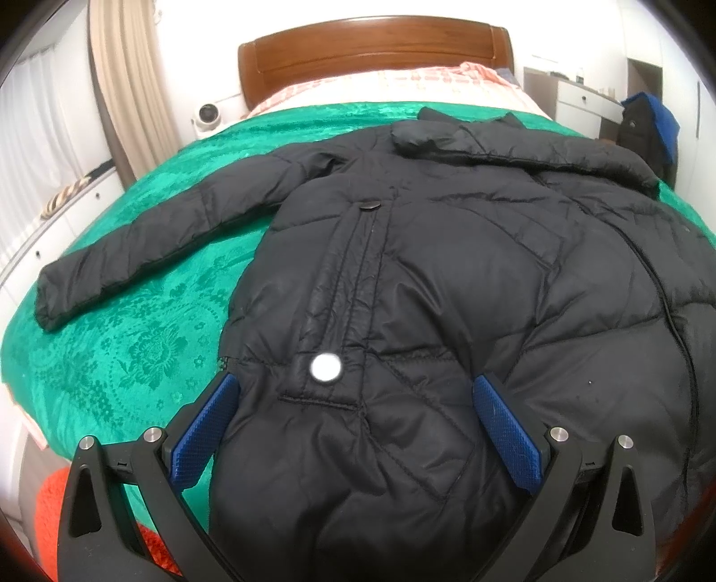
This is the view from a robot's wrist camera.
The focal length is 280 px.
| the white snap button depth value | 11 cm |
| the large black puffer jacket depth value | 12 cm |
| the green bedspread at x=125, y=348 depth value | 15 cm |
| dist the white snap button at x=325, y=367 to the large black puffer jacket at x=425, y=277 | 6 cm |
